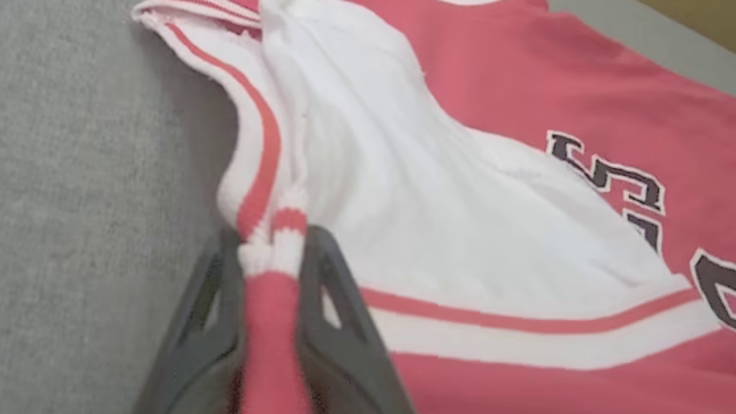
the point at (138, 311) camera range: 14.8 cm
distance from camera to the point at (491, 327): 15.8 cm
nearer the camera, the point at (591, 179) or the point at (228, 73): the point at (228, 73)
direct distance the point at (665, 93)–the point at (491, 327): 23.0 cm
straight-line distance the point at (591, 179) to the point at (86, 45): 19.1 cm
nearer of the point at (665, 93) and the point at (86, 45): the point at (86, 45)
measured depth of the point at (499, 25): 30.1 cm
